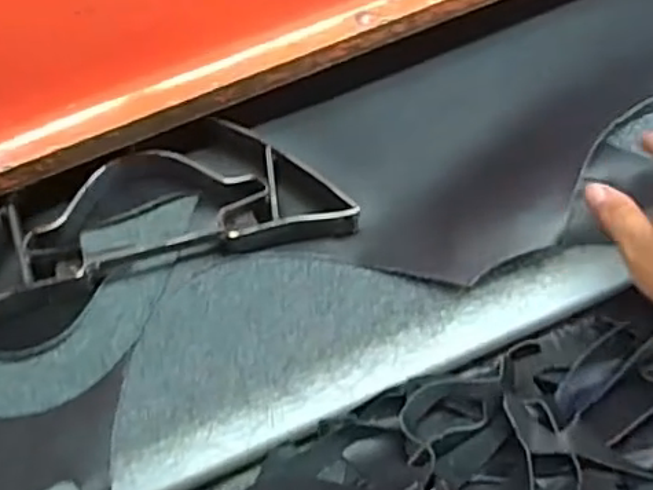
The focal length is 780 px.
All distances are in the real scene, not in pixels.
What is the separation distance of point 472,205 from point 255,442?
21.4cm

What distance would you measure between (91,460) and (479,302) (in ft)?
0.88

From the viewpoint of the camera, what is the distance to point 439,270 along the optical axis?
52.1 cm

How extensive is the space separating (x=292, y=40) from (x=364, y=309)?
0.606ft

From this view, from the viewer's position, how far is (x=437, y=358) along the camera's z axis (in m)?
0.51

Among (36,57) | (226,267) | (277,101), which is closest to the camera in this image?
(36,57)

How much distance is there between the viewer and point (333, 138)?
570 mm

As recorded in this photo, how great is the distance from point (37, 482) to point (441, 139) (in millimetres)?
351

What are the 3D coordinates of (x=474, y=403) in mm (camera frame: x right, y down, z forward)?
(95, 102, 501)

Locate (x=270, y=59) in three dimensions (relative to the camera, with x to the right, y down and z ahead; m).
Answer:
(-0.038, -0.122, 0.523)

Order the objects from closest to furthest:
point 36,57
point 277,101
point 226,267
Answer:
point 36,57 < point 226,267 < point 277,101

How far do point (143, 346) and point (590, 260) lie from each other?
1.010 feet

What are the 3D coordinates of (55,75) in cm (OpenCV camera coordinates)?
(-16.9, -10.6, 48.7)

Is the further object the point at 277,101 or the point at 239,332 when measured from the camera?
the point at 277,101

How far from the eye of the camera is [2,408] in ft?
1.57

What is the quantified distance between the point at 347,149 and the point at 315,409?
0.19 metres

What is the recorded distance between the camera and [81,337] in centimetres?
49.9

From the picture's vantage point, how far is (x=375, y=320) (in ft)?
1.69

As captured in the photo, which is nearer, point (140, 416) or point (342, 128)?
point (140, 416)

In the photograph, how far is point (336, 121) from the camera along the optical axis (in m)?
0.58

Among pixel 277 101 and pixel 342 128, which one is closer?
pixel 342 128

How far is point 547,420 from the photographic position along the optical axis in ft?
1.60

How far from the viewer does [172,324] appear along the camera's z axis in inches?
19.95
